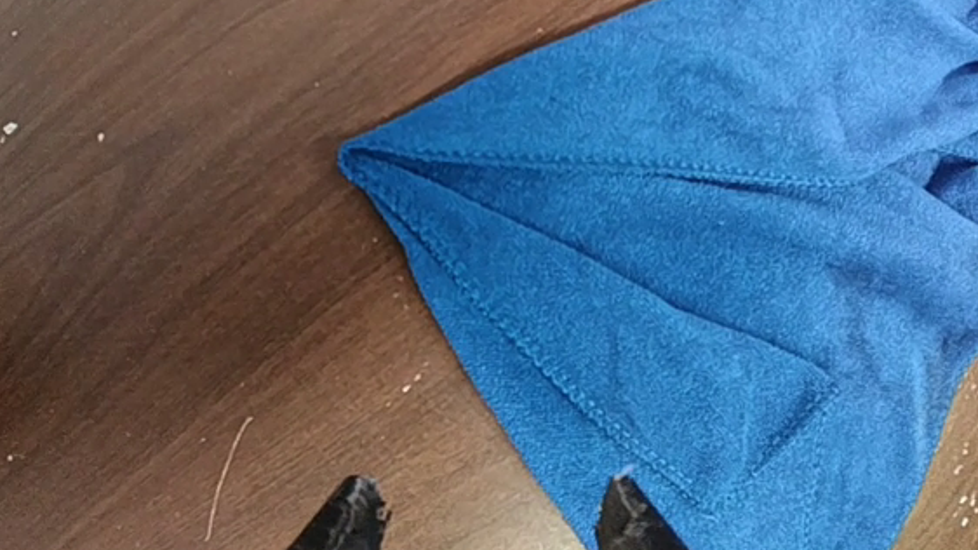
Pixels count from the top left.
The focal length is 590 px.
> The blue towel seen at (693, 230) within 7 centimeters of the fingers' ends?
No
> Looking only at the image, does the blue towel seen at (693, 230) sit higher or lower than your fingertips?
Higher
